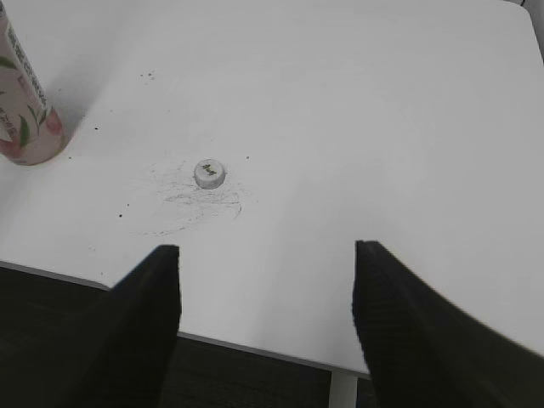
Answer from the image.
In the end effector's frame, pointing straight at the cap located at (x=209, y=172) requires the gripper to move down.
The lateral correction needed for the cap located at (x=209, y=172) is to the left.
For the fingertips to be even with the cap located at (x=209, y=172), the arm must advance 29 centimeters.
